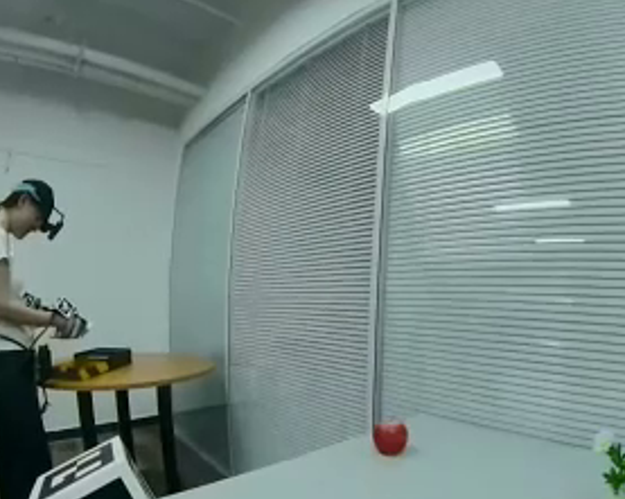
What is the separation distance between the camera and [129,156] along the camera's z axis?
9.689 ft

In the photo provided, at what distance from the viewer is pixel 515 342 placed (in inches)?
30.90

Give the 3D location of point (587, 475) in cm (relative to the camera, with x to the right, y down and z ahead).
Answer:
(54.2, 44.3, 43.2)

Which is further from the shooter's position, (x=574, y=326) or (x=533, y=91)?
(x=533, y=91)

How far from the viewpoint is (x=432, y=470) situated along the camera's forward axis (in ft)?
1.819

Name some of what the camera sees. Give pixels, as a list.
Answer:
- person [12, 355]

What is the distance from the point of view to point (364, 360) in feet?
3.888

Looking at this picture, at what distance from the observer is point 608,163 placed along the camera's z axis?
0.684m

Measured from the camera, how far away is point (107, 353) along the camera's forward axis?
1.702 meters

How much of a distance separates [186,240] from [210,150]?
0.684 m

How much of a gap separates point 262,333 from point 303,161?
85.3cm

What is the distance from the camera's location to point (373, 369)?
1.131m

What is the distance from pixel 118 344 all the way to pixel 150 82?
6.684 feet

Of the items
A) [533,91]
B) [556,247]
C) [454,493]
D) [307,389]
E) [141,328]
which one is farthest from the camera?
[141,328]

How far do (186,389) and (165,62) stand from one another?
2.767m

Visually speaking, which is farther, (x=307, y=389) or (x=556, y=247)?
(x=307, y=389)

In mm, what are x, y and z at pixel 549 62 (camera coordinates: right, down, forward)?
(668, -626, 862)

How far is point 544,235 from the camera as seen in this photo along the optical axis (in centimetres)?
78.4
